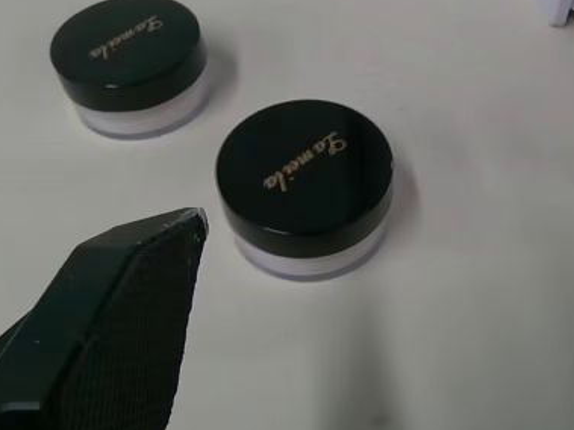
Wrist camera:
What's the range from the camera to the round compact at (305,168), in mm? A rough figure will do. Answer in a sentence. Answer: That's 186 mm.
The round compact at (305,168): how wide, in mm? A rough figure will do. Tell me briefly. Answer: The round compact at (305,168): about 52 mm.
